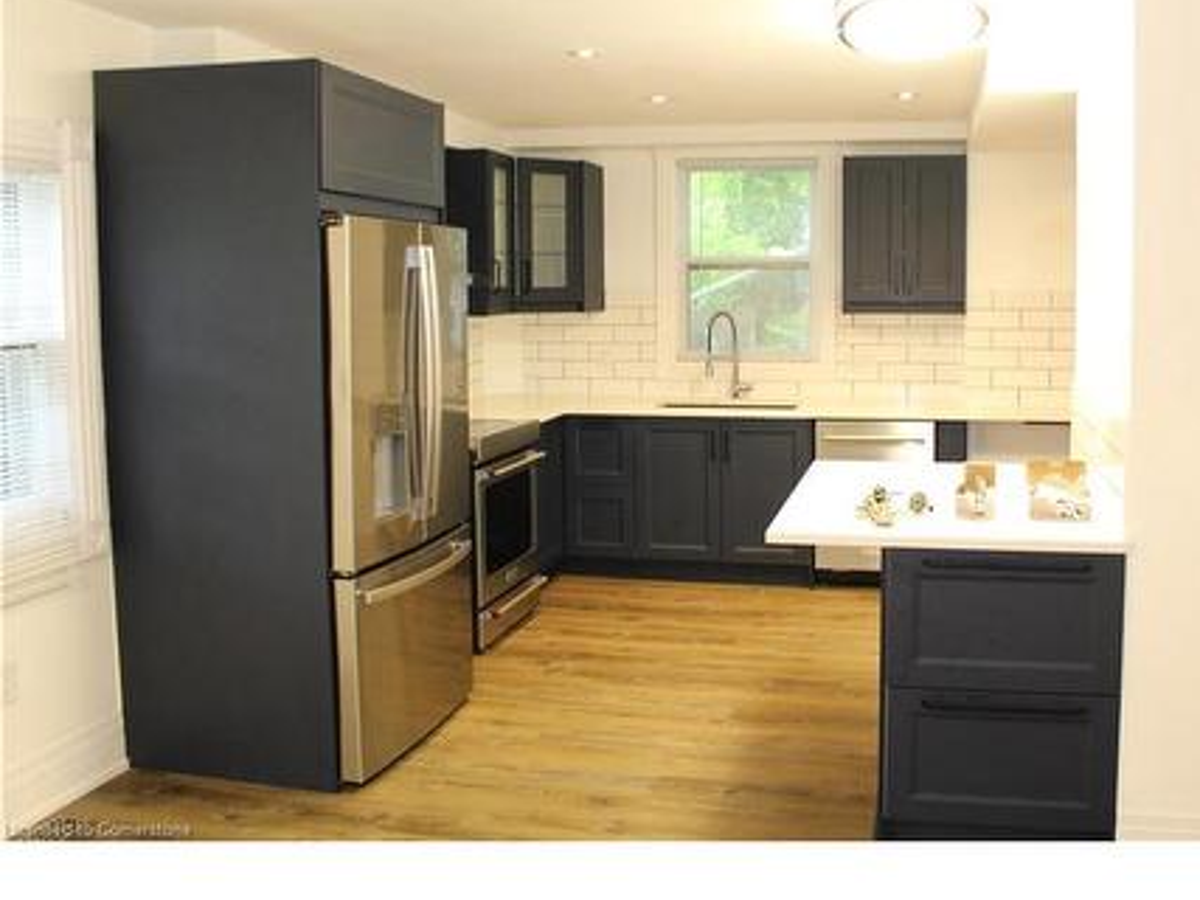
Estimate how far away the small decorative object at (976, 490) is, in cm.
298.2
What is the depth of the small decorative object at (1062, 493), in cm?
308.9
